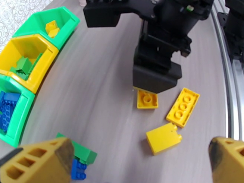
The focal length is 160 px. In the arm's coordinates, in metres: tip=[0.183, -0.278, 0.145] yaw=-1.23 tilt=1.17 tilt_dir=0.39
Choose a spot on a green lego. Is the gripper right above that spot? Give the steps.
Green lego: pixel (79, 150)
Spot straight below the gripper: (148, 167)
Offset right in the picture ≈ -0.096 m
Offset up in the picture ≈ 0.015 m
Picture right, in the arm's axes = (cos(yaw), sin(yaw)) = (cos(-1.23), sin(-1.23)) = (0.334, -0.942)
Picture up, in the arm's axes = (-sin(yaw), cos(yaw)) = (0.942, 0.334)
Move = offset right * picture right + offset up * picture up = -0.096 * (0.334, -0.942) + 0.015 * (0.942, 0.334) = (-0.018, 0.095) m
New position = tip + move = (0.183, -0.278) + (-0.018, 0.095) = (0.165, -0.183) m
Distance to move = sqrt((-0.018)^2 + 0.095^2) = 0.097 m
Lined up (within 0.02 m)? 0.097 >= 0.02, so no
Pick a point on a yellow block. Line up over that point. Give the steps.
Yellow block: pixel (163, 138)
Spot straight below the gripper: (148, 167)
Offset right in the picture ≈ 0.022 m
Offset up in the picture ≈ 0.037 m
Picture right, in the arm's axes = (cos(yaw), sin(yaw)) = (cos(-1.23), sin(-1.23)) = (0.334, -0.942)
Picture up, in the arm's axes = (-sin(yaw), cos(yaw)) = (0.942, 0.334)
Move = offset right * picture right + offset up * picture up = 0.022 * (0.334, -0.942) + 0.037 * (0.942, 0.334) = (0.042, -0.008) m
New position = tip + move = (0.183, -0.278) + (0.042, -0.008) = (0.225, -0.286) m
Distance to move = sqrt(0.042^2 + (-0.008)^2) = 0.043 m
Lined up already (within 0.02 m)? 0.043 >= 0.02, so no
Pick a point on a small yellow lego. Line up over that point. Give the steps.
Small yellow lego: pixel (147, 99)
Spot straight below the gripper: (148, 167)
Offset right in the picture ≈ 0.002 m
Offset up in the picture ≈ 0.107 m
Picture right, in the arm's axes = (cos(yaw), sin(yaw)) = (cos(-1.23), sin(-1.23)) = (0.334, -0.942)
Picture up, in the arm's axes = (-sin(yaw), cos(yaw)) = (0.942, 0.334)
Move = offset right * picture right + offset up * picture up = 0.002 * (0.334, -0.942) + 0.107 * (0.942, 0.334) = (0.101, 0.034) m
New position = tip + move = (0.183, -0.278) + (0.101, 0.034) = (0.284, -0.244) m
Distance to move = sqrt(0.101^2 + 0.034^2) = 0.107 m
Lined up already (within 0.02 m)? 0.107 >= 0.02, so no
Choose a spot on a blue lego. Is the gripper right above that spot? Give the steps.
Blue lego: pixel (77, 169)
Spot straight below the gripper: (148, 167)
Offset right in the picture ≈ -0.099 m
Offset up in the picture ≈ -0.014 m
Picture right, in the arm's axes = (cos(yaw), sin(yaw)) = (cos(-1.23), sin(-1.23)) = (0.334, -0.942)
Picture up, in the arm's axes = (-sin(yaw), cos(yaw)) = (0.942, 0.334)
Move = offset right * picture right + offset up * picture up = -0.099 * (0.334, -0.942) + (-0.014) * (0.942, 0.334) = (-0.046, 0.089) m
New position = tip + move = (0.183, -0.278) + (-0.046, 0.089) = (0.137, -0.189) m
Distance to move = sqrt((-0.046)^2 + 0.089^2) = 0.100 m
Lined up (within 0.02 m)? 0.100 >= 0.02, so no
